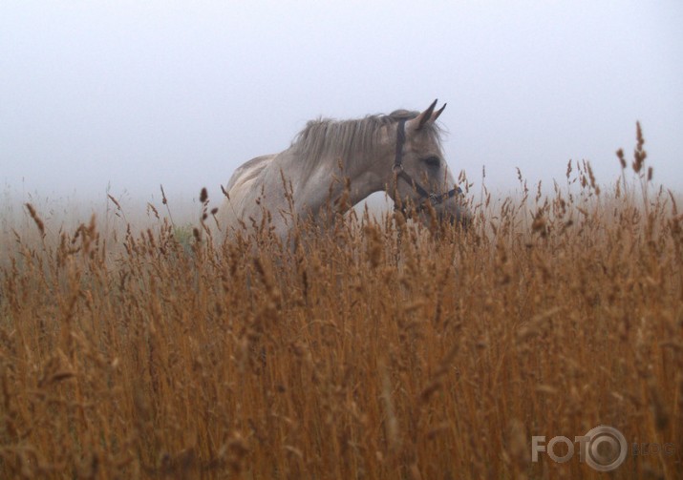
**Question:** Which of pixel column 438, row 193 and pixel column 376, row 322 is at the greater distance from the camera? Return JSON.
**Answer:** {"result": "pixel column 438, row 193"}

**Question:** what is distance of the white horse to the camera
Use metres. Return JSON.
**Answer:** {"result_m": 3.36}

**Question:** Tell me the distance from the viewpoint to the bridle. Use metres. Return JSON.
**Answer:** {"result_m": 3.12}

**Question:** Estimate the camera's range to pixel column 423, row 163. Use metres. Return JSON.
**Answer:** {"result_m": 3.36}

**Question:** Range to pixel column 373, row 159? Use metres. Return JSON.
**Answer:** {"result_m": 3.38}

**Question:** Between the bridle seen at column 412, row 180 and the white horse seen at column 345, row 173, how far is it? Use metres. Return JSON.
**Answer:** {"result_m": 0.40}

